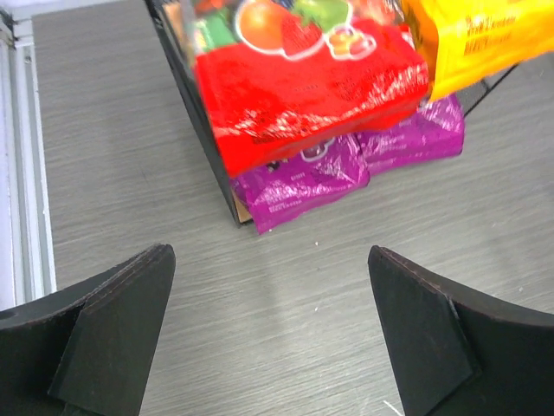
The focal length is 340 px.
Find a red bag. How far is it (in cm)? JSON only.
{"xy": [310, 73], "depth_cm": 20.1}
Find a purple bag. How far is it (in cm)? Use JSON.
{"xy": [281, 190], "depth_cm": 32.7}
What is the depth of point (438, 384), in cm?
8.7
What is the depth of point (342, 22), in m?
0.212
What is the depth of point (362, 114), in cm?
20.0
